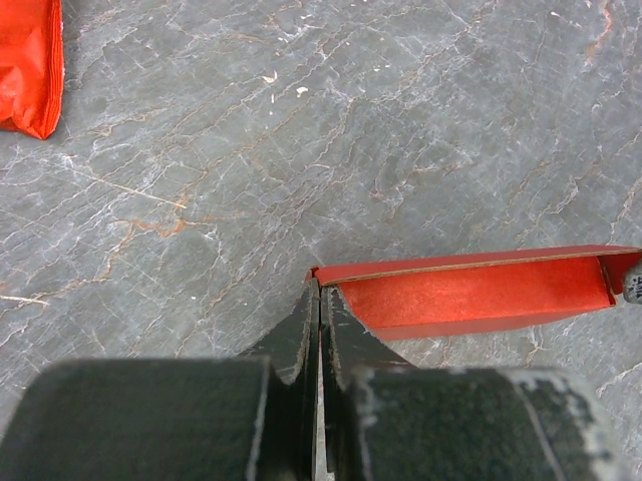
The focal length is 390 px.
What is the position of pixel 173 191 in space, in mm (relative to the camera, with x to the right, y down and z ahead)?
(-96, -31, 243)

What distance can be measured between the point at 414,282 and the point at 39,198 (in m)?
0.22

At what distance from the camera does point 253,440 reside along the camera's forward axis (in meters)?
0.03

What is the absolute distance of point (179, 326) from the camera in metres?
0.21

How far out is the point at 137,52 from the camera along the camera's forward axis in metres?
0.28

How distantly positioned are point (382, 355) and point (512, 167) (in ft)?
0.84

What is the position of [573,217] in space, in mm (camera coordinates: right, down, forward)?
(178, -17, 283)

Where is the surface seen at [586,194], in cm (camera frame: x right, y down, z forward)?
(19.4, -3.5, 29.2)

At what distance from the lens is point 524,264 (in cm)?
16.4

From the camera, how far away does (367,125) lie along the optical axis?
285mm

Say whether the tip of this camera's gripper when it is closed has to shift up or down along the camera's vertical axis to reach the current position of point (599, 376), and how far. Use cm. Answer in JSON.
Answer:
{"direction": "down", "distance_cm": 6.4}

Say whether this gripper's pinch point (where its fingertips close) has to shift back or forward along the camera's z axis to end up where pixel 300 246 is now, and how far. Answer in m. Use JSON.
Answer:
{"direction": "forward", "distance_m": 0.094}

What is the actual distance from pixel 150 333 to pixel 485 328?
170mm

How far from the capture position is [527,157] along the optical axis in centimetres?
29.7

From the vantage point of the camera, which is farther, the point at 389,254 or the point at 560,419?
the point at 389,254

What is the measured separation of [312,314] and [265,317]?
118 mm

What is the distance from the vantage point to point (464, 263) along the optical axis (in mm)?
154

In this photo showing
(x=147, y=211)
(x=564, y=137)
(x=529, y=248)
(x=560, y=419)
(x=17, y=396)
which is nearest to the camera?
(x=560, y=419)

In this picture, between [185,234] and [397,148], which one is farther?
[397,148]

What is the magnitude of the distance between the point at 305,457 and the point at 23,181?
0.25 m

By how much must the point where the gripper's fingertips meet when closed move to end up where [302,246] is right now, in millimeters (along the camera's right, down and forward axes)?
(-13, -17, 94)

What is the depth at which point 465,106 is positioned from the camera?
0.31 meters

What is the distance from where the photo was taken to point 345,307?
0.12 metres

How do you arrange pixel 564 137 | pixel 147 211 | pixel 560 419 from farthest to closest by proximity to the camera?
pixel 564 137, pixel 147 211, pixel 560 419

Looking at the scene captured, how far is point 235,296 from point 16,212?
135 mm

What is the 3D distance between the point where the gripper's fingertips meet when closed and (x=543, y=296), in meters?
0.09

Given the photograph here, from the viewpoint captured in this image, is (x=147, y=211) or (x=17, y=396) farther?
(x=147, y=211)
